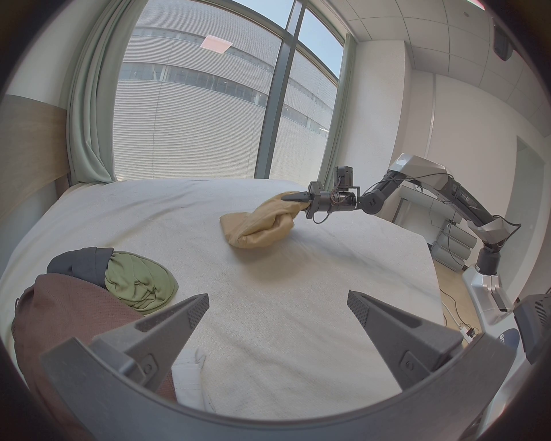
Which of point 278,287 or point 207,214 is the shorter distance from the camera? Answer: point 278,287
Judge whether point 380,252 lies more than 1100 millimetres away from the camera. Answer: No.
Please tell me the depth of point 260,283 as seen from the camera. [mm] Digits only. Answer: 278
Give me the range from the camera to point 156,249. [mm] Digits only. Answer: 280
For this image, determine the depth of point 236,156. [mm] Digits only. Answer: 1348
How far away does point 256,200 sit from the point where this was shot? [mm] Digits only. Answer: 762
